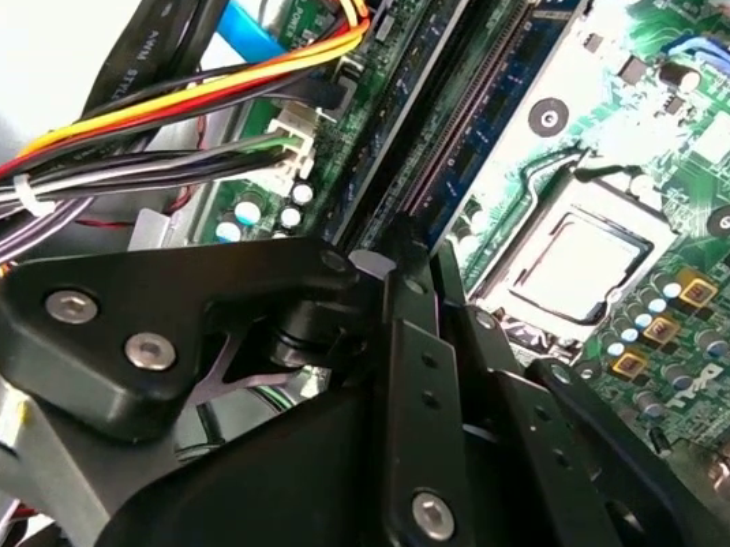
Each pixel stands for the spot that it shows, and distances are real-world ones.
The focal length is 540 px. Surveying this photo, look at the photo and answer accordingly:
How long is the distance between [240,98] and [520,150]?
0.297 feet

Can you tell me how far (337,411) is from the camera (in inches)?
3.28

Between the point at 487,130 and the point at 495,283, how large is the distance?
5.6 centimetres

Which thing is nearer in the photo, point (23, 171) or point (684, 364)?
point (23, 171)

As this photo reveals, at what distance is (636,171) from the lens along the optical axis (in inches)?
6.62

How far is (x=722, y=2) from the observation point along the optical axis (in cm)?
12.2

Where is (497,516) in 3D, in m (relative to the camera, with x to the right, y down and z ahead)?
(0.019, 0.035, 0.076)

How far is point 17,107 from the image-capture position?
17.7cm

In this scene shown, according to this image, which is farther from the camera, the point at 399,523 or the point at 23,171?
the point at 23,171

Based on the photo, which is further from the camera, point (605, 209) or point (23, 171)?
point (605, 209)

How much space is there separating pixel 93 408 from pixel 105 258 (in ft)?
0.086

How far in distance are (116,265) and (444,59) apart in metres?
0.105

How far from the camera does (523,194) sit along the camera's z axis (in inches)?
6.80

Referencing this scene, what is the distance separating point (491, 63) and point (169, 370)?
0.122 m

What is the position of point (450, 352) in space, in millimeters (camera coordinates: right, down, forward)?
(16, 15, 100)

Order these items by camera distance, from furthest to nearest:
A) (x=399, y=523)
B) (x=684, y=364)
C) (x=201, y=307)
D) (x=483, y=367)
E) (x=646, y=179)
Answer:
1. (x=684, y=364)
2. (x=646, y=179)
3. (x=483, y=367)
4. (x=201, y=307)
5. (x=399, y=523)

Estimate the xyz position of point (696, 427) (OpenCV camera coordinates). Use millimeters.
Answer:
(145, 67, 229)

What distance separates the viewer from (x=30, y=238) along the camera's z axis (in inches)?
4.91

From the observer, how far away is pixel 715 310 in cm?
19.8

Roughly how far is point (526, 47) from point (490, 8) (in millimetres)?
14

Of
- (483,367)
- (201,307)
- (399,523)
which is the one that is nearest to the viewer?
(399,523)

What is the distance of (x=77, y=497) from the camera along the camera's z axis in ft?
0.213

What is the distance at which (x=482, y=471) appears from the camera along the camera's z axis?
84 millimetres
